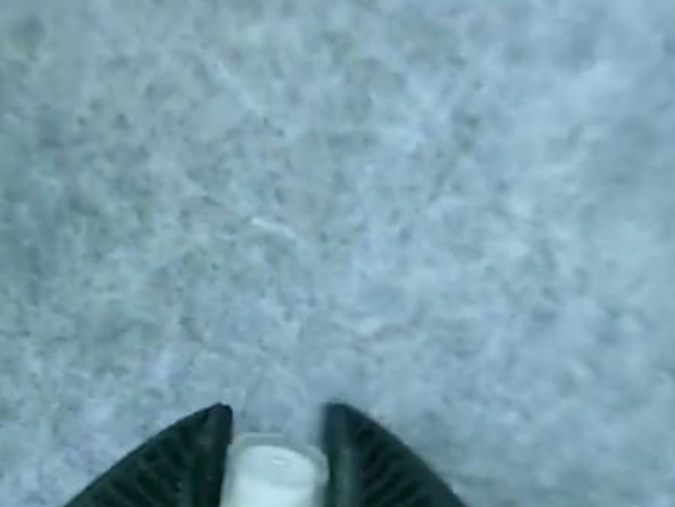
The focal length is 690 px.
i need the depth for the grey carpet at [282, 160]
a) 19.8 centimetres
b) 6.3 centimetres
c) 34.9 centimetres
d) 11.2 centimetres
d) 11.2 centimetres
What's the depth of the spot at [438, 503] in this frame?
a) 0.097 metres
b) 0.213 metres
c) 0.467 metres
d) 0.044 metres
a) 0.097 metres
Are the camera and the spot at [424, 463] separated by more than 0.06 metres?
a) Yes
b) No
a) Yes
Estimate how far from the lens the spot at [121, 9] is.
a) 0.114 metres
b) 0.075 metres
a) 0.114 metres
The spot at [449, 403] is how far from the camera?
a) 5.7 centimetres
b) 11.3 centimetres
b) 11.3 centimetres
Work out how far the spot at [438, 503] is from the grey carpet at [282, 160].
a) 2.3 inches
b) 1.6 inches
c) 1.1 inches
a) 2.3 inches
